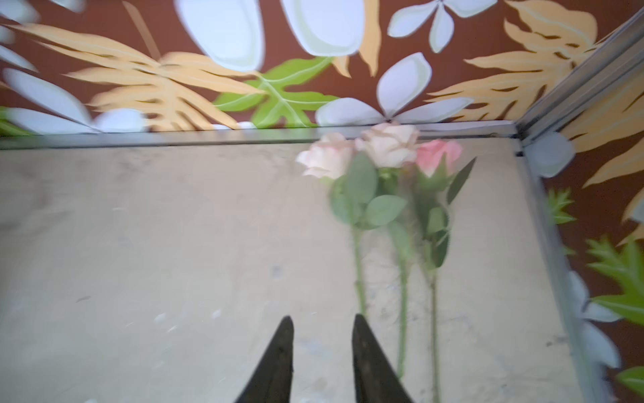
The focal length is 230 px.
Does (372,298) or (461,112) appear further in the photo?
(461,112)

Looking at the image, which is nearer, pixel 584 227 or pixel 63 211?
pixel 584 227

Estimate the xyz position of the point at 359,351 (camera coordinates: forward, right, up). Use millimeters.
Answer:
(74, 13, -46)

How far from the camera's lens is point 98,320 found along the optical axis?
289mm

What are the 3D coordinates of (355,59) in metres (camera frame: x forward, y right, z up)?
(0.273, 0.042, 0.159)

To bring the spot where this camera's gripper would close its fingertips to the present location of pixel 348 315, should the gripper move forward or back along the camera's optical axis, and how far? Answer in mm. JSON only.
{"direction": "forward", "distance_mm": 179}

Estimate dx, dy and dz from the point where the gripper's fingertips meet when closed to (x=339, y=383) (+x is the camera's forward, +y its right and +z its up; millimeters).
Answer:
(157, 21, -140)

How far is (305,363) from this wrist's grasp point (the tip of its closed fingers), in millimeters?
208

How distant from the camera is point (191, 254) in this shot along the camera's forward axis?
31.1 centimetres

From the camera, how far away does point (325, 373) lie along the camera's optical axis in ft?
0.842

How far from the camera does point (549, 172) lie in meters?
0.350

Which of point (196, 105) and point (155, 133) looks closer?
point (196, 105)

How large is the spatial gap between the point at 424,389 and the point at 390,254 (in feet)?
0.453

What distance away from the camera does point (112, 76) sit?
0.293 metres

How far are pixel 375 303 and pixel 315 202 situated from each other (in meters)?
0.145

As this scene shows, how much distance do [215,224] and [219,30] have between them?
8.70 inches

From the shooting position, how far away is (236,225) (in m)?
0.321

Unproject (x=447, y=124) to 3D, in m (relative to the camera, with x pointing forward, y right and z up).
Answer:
(0.371, 0.209, 0.118)

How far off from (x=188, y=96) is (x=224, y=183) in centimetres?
12.5

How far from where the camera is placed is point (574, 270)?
0.314m

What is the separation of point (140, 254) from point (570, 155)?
2.033ft

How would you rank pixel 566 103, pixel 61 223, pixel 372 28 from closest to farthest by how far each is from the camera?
pixel 372 28 → pixel 566 103 → pixel 61 223

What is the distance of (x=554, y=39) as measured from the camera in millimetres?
250

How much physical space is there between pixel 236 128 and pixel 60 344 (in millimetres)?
354

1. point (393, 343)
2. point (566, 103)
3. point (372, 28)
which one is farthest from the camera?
point (566, 103)

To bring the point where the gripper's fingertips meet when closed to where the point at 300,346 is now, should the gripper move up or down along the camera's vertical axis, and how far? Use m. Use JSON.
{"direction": "down", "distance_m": 0.109}

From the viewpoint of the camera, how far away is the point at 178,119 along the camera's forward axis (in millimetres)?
367
